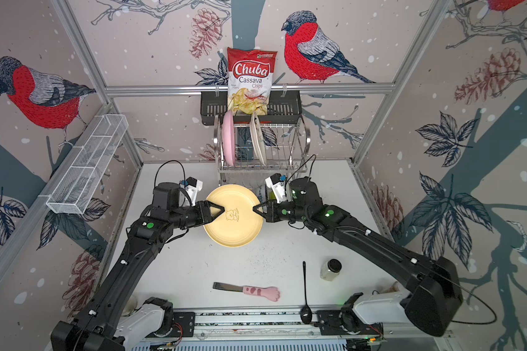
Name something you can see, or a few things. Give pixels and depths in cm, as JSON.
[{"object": "pink plate", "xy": [228, 129], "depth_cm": 71.2}, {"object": "white floral plate", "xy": [256, 126], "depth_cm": 86.2}, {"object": "small black lid jar", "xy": [329, 270], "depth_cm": 77.3}, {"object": "white wire mesh shelf", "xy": [84, 166], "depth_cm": 78.8}, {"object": "red cassava chips bag", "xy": [249, 74], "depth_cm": 84.1}, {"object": "black spoon", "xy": [306, 316], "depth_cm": 76.2}]
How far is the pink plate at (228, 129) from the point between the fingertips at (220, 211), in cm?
25.9
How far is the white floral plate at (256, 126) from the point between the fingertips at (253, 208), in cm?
31.6
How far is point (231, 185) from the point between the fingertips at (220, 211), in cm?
9.2
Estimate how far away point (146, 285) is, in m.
0.843
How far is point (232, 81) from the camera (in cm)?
86.6
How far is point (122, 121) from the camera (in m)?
0.896
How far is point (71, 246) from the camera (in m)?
0.780
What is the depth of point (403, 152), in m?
0.923
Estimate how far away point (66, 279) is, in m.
0.761
